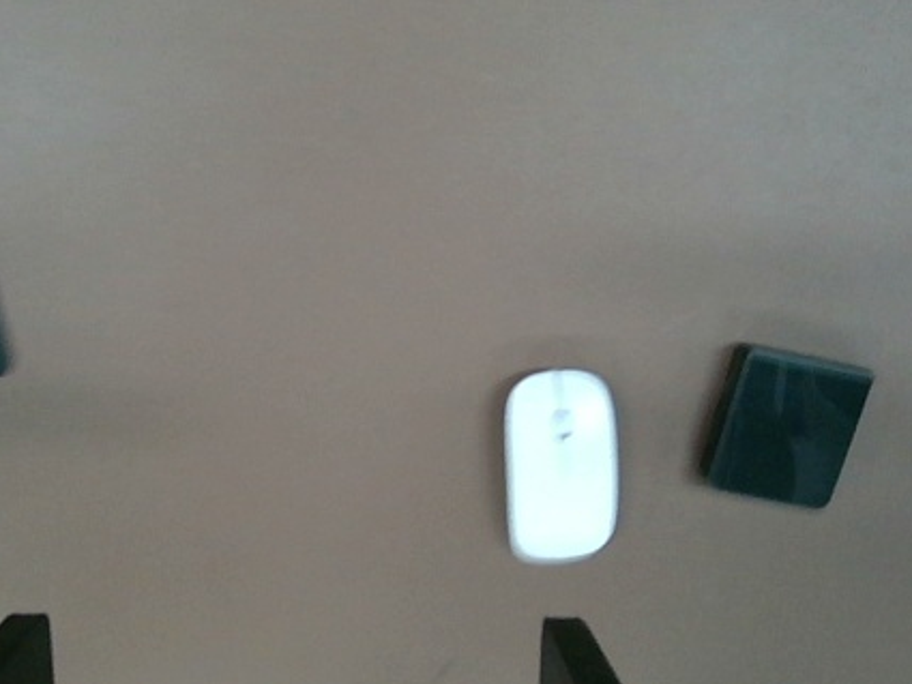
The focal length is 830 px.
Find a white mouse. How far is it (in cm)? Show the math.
Position in the image: (559, 419)
Edges: (557, 369), (566, 560)
Apparent size = √((566 − 557)² + (560 − 369)²) = 191 px
Real size ≈ 11.0 cm
Depth = focal length × real size ÷ apparent size = 830 × 11.0 ÷ 191 = 47.8 cm
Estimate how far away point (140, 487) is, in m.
0.49
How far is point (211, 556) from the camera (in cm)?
49.4
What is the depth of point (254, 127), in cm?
44.1
